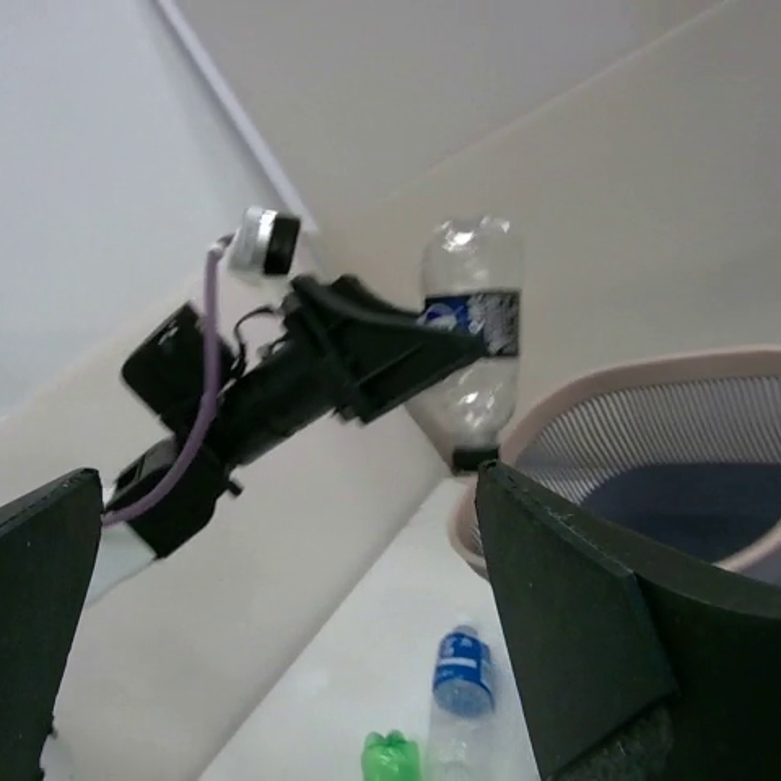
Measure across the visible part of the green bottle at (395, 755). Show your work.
Physical size ≈ 6.0 cm
Endpoints: (362, 755), (418, 755)
Size in pixels = 418 − 362 = 56 px
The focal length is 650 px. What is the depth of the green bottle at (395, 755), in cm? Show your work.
Depth = focal length × physical size ÷ size in pixels = 650 × 6.0 ÷ 56 = 69.6 cm
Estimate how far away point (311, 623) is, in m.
1.02
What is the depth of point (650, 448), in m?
0.58
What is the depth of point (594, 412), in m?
0.58
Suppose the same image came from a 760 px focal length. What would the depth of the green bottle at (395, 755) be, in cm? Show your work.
Depth = focal length × physical size ÷ size in pixels = 760 × 6.0 ÷ 56 = 81.4 cm
